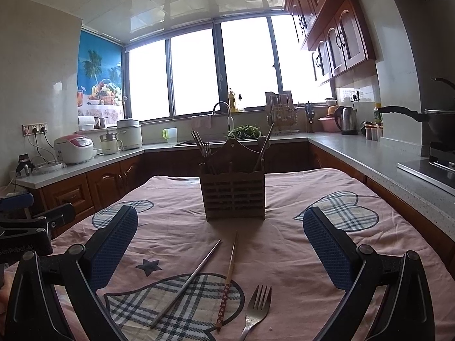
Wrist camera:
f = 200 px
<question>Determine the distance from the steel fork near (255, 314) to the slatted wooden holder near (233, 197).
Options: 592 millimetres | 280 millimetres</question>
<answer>280 millimetres</answer>
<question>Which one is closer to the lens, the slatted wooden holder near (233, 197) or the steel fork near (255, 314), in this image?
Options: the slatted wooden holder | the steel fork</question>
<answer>the steel fork</answer>
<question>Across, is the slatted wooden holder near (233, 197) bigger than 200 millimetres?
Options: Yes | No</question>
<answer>No</answer>
